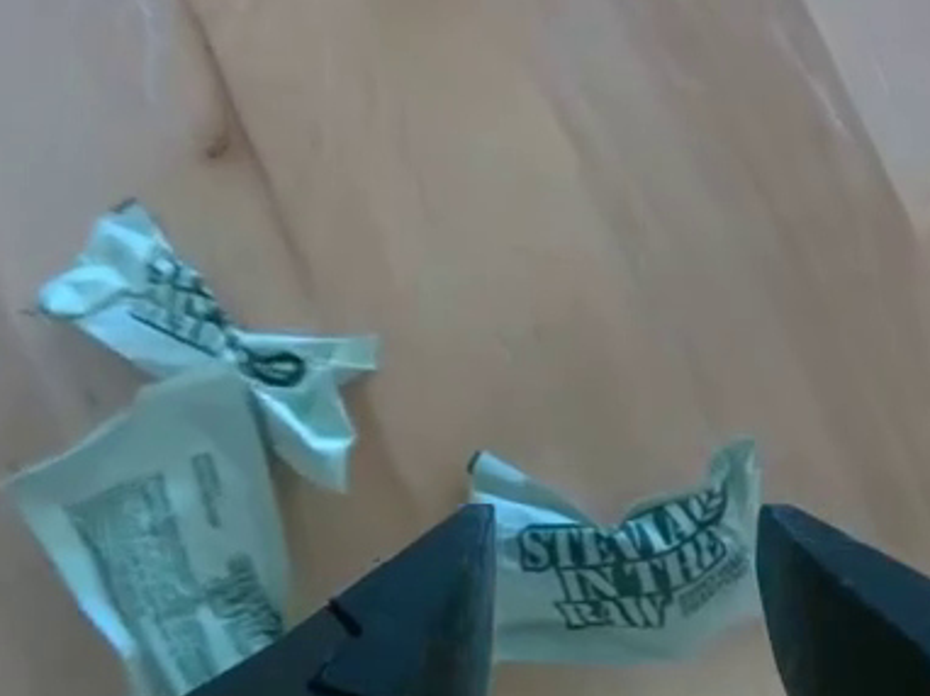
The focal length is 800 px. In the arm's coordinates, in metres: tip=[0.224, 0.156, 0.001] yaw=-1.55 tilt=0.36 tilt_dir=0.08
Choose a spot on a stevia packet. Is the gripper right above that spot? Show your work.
Stevia packet: at (619, 558)
Where the gripper would land: (645, 539)
Offset right in the picture ≈ -0.004 m
Offset up in the picture ≈ -0.003 m
Picture right, in the arm's axes = (cos(yaw), sin(yaw)) = (cos(-1.55), sin(-1.55)) = (0.021, -1.000)
Picture up, in the arm's axes = (-sin(yaw), cos(yaw)) = (1.000, 0.021)
Move = offset right · picture right + offset up · picture up = -0.004 · (0.021, -1.000) + (-0.003) · (1.000, 0.021) = (-0.003, 0.004) m
Target = tip + move = (0.224, 0.156) + (-0.003, 0.004) = (0.221, 0.160) m
Length of the move = √((-0.003)² + 0.004²) = 0.005 m
Lined up (within 0.02 m)? 0.005 < 0.02, so yes
